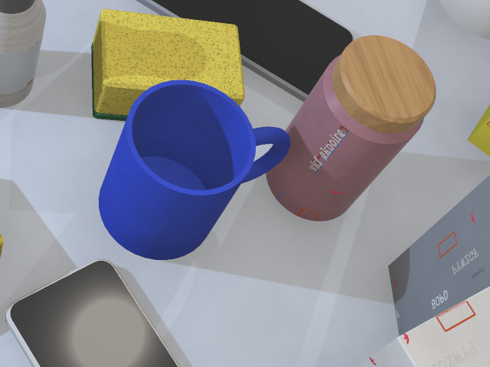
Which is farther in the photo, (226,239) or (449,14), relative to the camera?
(449,14)

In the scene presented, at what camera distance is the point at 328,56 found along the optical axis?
0.647 m

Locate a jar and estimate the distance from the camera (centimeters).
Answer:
(352, 126), 49.6 centimeters

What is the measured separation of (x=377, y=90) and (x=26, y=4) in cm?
19.4

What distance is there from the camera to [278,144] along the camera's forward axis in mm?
526

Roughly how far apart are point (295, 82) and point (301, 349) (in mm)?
187

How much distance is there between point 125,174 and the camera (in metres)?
0.489

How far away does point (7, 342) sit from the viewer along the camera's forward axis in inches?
19.35

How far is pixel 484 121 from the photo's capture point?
64.3cm

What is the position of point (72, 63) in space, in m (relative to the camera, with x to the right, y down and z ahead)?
(-0.111, -0.077, 0.588)

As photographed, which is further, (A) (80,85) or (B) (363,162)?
(A) (80,85)

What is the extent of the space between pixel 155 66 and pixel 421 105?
0.543ft

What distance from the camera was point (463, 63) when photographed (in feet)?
2.286

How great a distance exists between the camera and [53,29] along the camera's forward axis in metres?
0.596

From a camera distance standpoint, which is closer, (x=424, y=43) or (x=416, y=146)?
(x=416, y=146)

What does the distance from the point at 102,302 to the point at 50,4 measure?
0.700ft

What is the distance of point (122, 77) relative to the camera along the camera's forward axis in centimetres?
54.7

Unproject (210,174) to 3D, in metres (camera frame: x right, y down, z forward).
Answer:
(-0.021, -0.005, 0.557)
